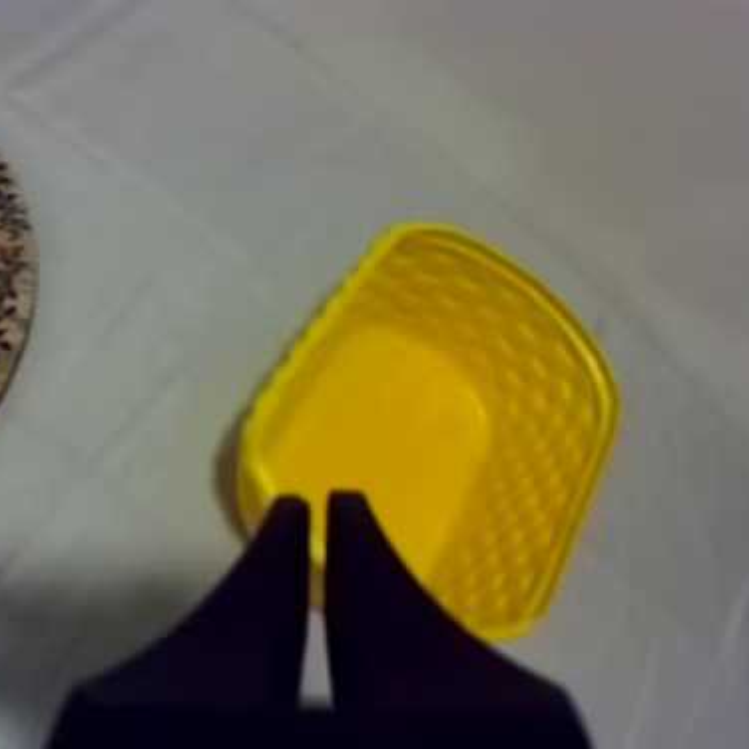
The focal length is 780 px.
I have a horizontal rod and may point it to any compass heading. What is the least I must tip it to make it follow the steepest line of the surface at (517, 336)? 83 deg.
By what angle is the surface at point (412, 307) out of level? 81 deg.
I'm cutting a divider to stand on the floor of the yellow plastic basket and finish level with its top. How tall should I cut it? 10 cm.
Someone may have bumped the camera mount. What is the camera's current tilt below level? 58 deg.
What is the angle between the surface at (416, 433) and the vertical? 89 deg.
